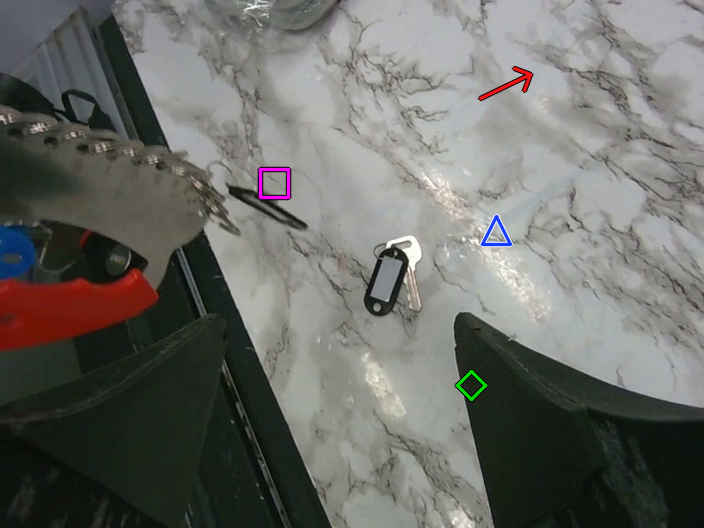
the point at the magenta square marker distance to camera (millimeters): 361
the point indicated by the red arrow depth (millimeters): 302
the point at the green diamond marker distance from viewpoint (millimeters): 124
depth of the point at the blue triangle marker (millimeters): 283
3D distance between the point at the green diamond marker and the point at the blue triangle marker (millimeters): 180
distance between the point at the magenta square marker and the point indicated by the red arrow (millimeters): 211
